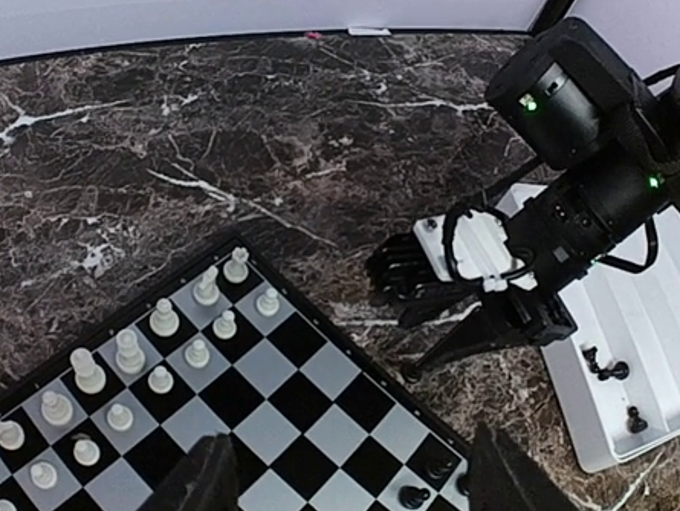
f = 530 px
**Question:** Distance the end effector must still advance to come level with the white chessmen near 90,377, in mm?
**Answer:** 141 millimetres more.

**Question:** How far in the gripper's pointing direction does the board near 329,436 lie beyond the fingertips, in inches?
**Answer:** Around 6.1 inches to go.

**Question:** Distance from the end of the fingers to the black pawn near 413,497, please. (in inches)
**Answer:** That's about 10.0 inches.

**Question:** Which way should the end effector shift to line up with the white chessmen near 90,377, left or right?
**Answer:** Left, judging by the image.

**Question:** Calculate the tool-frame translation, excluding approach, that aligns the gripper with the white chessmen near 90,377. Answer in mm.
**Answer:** It's 154 millimetres to the left and 134 millimetres down.

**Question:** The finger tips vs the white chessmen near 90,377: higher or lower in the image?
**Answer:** In the image, the finger tips appear lower than the white chessmen near 90,377.

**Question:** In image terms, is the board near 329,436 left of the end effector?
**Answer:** yes

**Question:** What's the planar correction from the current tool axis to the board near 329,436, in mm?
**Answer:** The sideways and vertical offset from the gripper's axis to the board near 329,436 is 11 millimetres to the left and 190 millimetres down.

